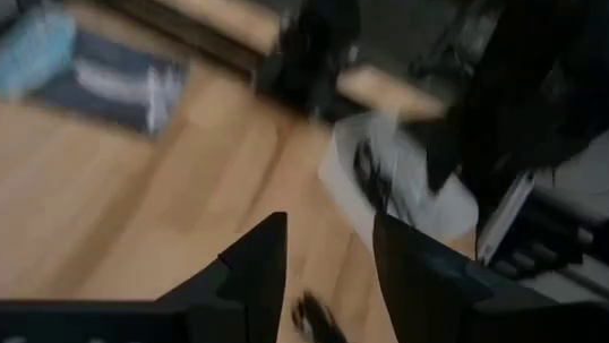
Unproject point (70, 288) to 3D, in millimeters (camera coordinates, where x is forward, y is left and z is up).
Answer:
(357, 231, -115)

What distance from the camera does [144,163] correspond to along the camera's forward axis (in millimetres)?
453

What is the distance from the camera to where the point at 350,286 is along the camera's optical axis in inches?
18.17

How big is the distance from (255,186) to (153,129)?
15.4 centimetres

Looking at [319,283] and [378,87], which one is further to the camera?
[378,87]

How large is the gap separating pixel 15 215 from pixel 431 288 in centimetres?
44.4

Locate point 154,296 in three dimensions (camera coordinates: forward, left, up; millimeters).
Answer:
(379, 156, -130)

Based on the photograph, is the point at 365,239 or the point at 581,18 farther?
the point at 365,239

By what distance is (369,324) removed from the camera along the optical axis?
44.5cm

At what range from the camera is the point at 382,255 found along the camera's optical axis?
3.80 inches

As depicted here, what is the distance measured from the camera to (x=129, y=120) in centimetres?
47.2

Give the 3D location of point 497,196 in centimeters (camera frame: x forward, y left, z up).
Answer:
(59.7, -31.4, -4.0)

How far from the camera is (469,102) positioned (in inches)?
14.11

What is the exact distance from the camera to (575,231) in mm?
613

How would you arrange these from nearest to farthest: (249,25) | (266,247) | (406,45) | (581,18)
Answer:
(266,247), (581,18), (249,25), (406,45)

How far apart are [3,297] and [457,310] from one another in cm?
41.9

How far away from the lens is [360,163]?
1.598 ft

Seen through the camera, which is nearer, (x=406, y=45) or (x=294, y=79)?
(x=294, y=79)

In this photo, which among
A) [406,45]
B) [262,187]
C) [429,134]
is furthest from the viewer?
[406,45]

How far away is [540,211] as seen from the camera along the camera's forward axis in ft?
1.994

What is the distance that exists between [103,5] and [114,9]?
0.061ft

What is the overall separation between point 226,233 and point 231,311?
1.318 ft

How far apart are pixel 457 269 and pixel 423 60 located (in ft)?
8.241
